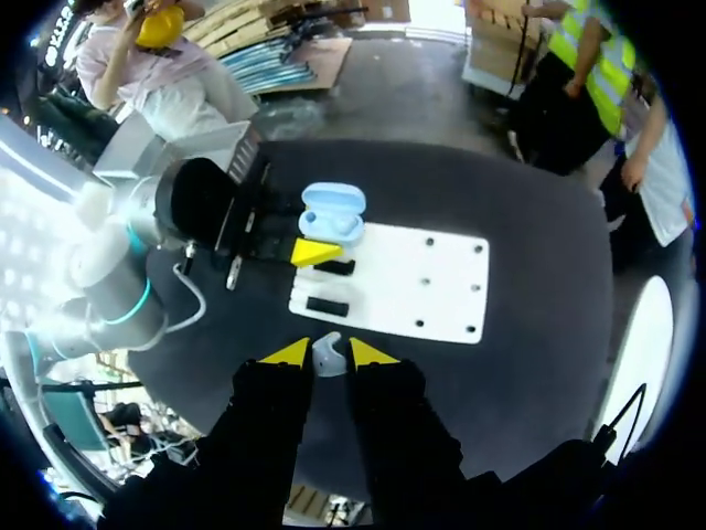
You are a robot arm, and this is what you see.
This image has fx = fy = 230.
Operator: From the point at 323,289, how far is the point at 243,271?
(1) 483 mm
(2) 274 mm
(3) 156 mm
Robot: 3
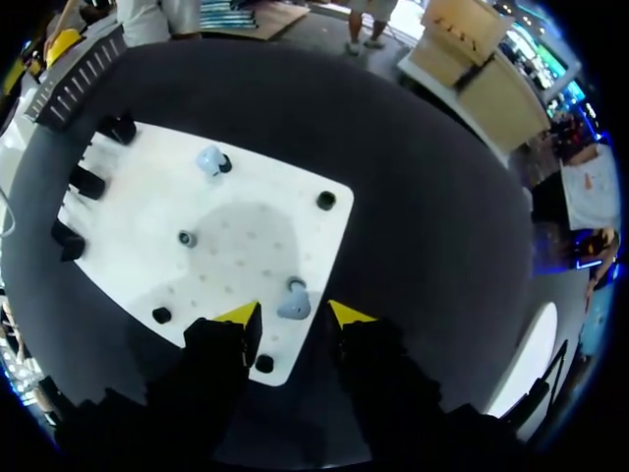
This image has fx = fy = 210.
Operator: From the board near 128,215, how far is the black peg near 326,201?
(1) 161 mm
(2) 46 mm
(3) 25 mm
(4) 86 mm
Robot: 1
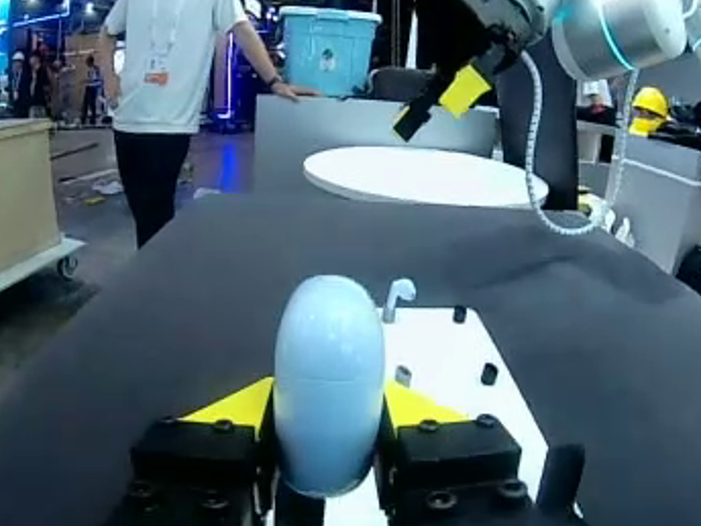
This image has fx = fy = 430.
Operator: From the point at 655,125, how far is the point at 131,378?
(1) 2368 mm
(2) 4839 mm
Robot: 1
